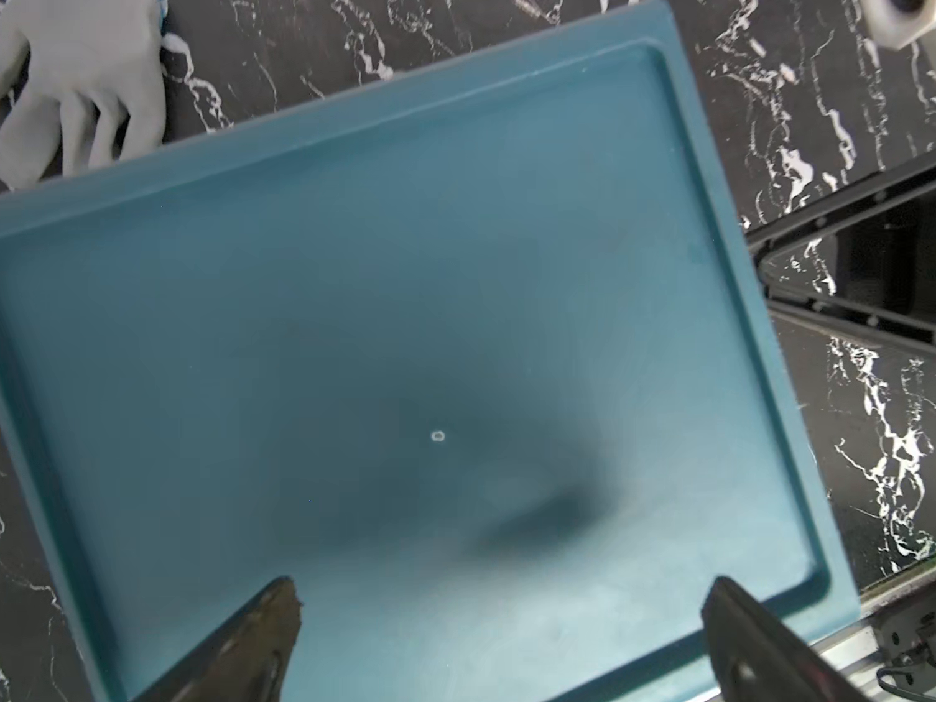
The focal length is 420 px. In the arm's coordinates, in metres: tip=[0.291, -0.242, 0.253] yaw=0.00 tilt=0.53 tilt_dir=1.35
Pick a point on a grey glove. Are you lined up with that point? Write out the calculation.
Grey glove: pixel (92, 42)
Spot straight below the gripper: (496, 563)
Gap right in the image ≈ -0.262 m
Gap up in the image ≈ 0.270 m
Image right, in the arm's axes = (cos(yaw), sin(yaw)) = (cos(0.00), sin(0.00)) = (1.000, 0.000)
Image up, in the arm's axes = (-sin(yaw), cos(yaw)) = (0.000, 1.000)
Move = gap right · image right + gap up · image up = -0.262 · (1.000, 0.000) + 0.270 · (0.000, 1.000) = (-0.262, 0.270) m
Goal = tip + move = (0.291, -0.242) + (-0.262, 0.270) = (0.029, 0.028) m
Distance to move = √((-0.262)² + 0.270²) = 0.376 m
Lined up (within 0.02 m)? 0.376 ≥ 0.02, so no
